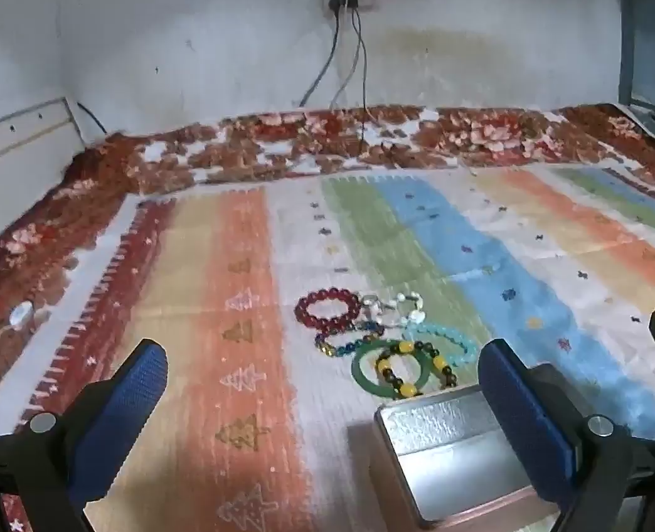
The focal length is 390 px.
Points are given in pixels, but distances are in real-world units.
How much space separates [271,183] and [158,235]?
29.2cm

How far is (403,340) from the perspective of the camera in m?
0.39

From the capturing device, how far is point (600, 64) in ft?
3.70

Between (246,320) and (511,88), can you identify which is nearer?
(246,320)

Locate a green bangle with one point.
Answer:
(369, 374)

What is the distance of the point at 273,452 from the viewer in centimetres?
27.2

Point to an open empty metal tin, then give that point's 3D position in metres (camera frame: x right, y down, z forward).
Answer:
(454, 475), at (0.095, 0.159, 0.247)

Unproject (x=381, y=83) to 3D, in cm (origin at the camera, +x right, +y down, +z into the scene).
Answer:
(17.7, -58.8, 114.3)

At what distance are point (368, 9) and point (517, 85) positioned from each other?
603 mm

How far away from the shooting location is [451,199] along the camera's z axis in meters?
0.72

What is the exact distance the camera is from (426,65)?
1.12 meters

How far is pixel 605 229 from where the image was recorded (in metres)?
0.58

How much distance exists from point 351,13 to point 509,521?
1.25 meters

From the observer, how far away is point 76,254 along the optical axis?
1.830ft

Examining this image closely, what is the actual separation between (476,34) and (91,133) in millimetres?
1368

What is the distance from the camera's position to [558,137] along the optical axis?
103.4cm

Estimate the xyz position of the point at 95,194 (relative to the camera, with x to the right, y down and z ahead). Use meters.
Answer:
(-0.546, -0.159, 0.777)

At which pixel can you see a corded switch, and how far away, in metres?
(20, 315), 0.390 metres

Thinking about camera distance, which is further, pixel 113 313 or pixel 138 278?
pixel 138 278

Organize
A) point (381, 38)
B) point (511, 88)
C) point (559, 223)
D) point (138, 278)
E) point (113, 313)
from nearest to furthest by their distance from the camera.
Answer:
point (113, 313) < point (138, 278) < point (559, 223) < point (381, 38) < point (511, 88)
